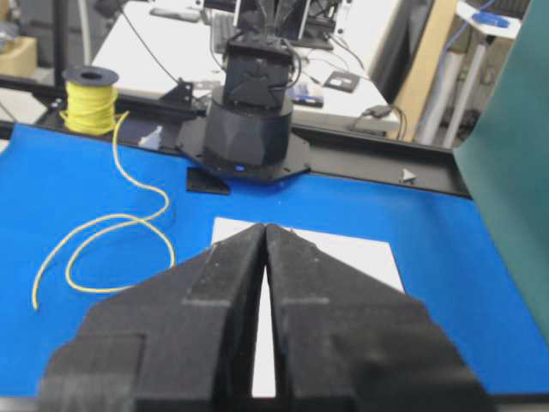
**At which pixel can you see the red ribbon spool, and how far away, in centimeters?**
no red ribbon spool in view

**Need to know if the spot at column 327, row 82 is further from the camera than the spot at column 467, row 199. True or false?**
true

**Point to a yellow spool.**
column 90, row 96

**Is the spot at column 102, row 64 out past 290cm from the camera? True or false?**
false

